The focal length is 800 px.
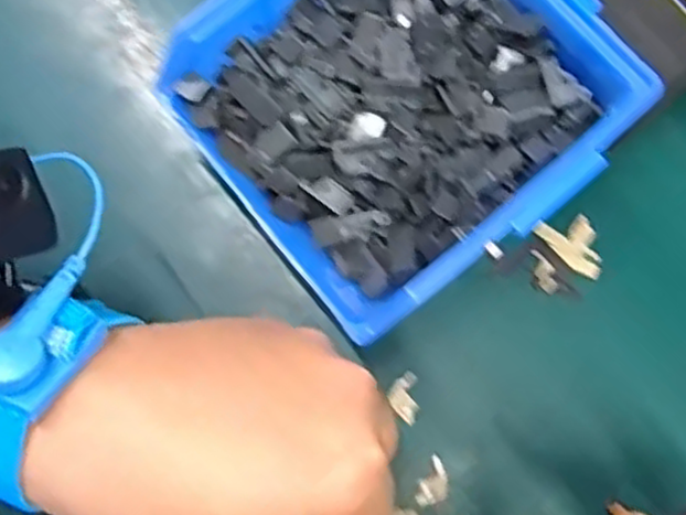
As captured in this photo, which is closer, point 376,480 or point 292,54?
point 376,480

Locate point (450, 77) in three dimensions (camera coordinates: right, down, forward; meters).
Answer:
(0.040, -0.067, 0.291)

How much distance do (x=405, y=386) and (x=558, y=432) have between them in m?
0.06

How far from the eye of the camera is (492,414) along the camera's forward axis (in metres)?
0.31

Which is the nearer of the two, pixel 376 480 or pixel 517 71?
pixel 376 480

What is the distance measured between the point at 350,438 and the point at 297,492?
1.9cm

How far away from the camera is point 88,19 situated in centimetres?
32.6

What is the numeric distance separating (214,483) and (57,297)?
2.49 inches

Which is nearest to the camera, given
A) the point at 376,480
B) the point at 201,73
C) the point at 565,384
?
the point at 376,480

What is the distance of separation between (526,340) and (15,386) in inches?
7.42

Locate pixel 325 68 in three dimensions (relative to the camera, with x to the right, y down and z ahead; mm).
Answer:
(-6, -69, 285)

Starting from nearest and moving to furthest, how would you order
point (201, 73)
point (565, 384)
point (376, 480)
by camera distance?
1. point (376, 480)
2. point (201, 73)
3. point (565, 384)

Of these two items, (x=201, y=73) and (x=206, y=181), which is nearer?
(x=201, y=73)

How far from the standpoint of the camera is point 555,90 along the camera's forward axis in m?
0.28

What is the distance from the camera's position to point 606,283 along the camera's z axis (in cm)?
31.7

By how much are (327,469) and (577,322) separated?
14.3 centimetres

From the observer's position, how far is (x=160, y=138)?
322 millimetres

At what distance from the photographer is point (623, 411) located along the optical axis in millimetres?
315

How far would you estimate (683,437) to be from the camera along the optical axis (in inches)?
12.32

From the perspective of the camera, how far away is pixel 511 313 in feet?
1.03

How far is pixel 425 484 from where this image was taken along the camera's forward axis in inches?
11.88

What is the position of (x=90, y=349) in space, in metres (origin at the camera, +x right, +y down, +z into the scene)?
(-0.066, 0.023, 0.214)
